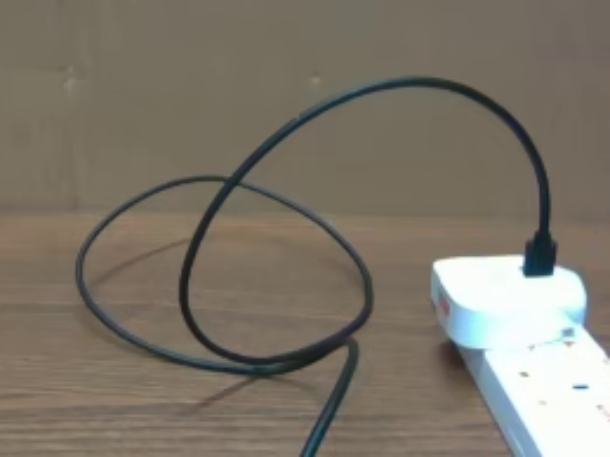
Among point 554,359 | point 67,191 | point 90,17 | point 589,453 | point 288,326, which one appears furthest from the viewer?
point 67,191

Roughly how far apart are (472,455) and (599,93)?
0.331 m

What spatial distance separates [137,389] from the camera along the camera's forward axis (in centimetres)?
41.3

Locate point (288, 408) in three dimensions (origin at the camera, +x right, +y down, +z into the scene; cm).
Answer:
(-1.0, 9.5, 40.9)

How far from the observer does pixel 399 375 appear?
1.453 ft

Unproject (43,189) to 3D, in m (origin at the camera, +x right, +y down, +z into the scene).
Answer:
(-0.223, -0.034, 0.627)

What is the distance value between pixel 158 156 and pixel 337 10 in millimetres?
178

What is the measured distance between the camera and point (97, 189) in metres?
0.628

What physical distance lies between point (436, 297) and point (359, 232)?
17.0 cm

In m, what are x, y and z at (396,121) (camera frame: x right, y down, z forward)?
(0.066, -0.082, 0.613)

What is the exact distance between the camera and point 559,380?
1.326ft

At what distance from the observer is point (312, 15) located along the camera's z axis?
1.894 ft

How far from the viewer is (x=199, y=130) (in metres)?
0.610

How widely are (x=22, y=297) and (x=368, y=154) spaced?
0.290m

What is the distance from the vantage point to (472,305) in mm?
416

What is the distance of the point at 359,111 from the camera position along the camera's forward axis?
0.609 meters

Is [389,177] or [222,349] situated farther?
[389,177]

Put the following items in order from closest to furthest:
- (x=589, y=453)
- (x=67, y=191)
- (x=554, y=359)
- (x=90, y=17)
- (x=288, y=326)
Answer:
(x=589, y=453) → (x=554, y=359) → (x=288, y=326) → (x=90, y=17) → (x=67, y=191)

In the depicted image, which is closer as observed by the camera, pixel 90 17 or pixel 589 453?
pixel 589 453

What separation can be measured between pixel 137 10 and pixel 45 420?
0.326m

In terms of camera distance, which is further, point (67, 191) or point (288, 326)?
point (67, 191)

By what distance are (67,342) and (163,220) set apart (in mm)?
190

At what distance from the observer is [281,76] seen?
0.595 m
